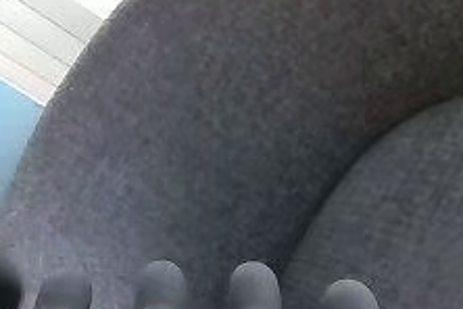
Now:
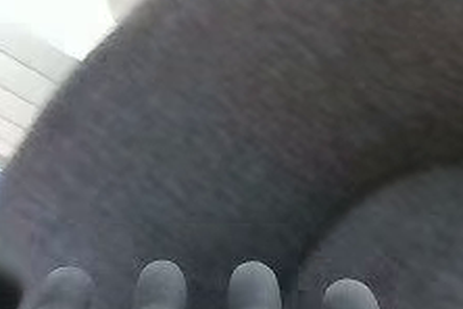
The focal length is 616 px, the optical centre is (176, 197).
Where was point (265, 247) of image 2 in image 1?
[291, 176]
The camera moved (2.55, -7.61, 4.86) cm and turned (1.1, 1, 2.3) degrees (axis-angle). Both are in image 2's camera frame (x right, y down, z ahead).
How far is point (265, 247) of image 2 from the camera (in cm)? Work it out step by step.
In image 1: (291, 176)
Lens distortion: small
Without the rotation = (291, 176) rotated by (-1.1, -1, -2.3) degrees = (279, 184)
Disparity in y = 184 − 247 = -63 px
Pixels from centre = 184 − 197 = -13 px
Depth = (focal length × move down − pixels from centre × move ahead) / disparity = (616 × (-7.61) − (-13) × 4.86) / (-63) = (-4687.76 − (-63.18)) / (-63) = -4624.58 / (-63) = 73.4 cm
